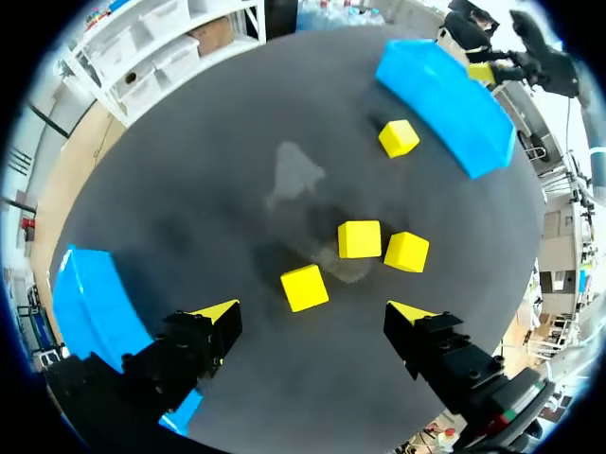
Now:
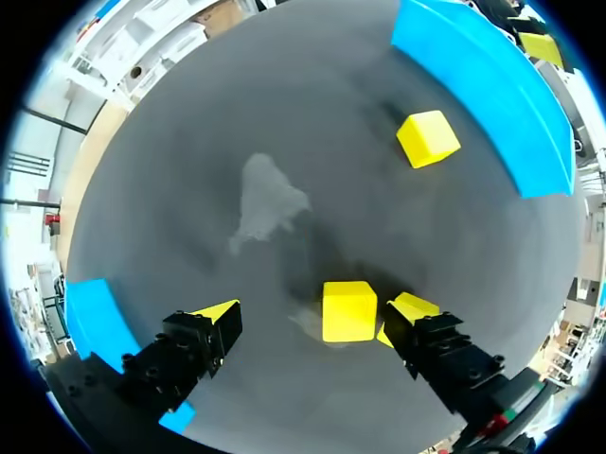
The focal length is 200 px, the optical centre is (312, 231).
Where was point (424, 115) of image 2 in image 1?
[397, 122]
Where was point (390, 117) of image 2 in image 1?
[373, 126]
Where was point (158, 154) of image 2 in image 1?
[194, 136]
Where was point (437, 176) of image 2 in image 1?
[406, 163]
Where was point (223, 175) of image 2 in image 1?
[259, 154]
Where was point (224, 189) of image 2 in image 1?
[260, 164]
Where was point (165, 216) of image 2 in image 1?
[200, 183]
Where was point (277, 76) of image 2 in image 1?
[296, 92]
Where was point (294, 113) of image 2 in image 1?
[310, 118]
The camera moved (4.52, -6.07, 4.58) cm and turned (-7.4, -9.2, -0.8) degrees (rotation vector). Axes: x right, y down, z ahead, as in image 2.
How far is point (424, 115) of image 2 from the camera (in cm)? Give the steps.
In image 1: (397, 122)
Lens distortion: too large to triangulate
Depth ≈ 10.1 cm
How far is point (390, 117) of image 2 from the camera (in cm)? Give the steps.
In image 1: (373, 126)
Lens distortion: too large to triangulate
Depth ≈ 13.2 cm
